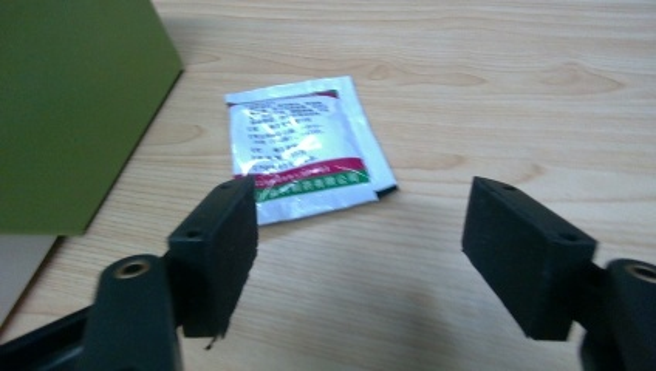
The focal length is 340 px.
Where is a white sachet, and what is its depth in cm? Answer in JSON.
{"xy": [307, 147], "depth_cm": 15.7}
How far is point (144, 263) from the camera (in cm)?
6.6
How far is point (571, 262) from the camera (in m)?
0.066
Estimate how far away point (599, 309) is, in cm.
6.3
